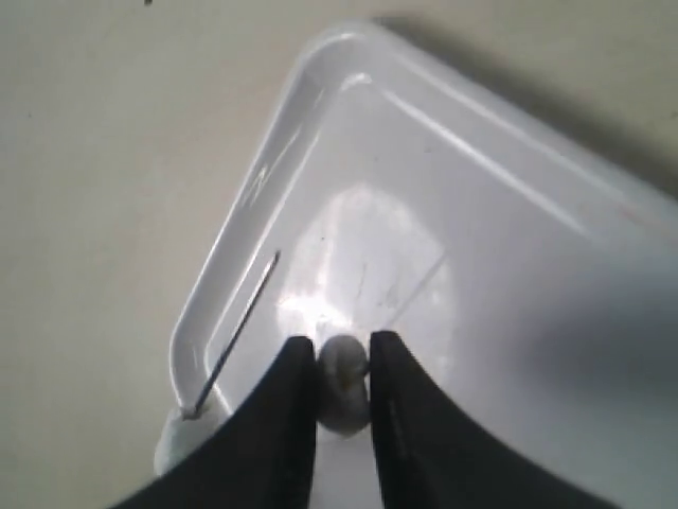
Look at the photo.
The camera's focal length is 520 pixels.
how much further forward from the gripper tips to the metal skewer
10.8 centimetres
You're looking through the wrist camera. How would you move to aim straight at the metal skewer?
7.2 centimetres to the left, 9.7 centimetres down
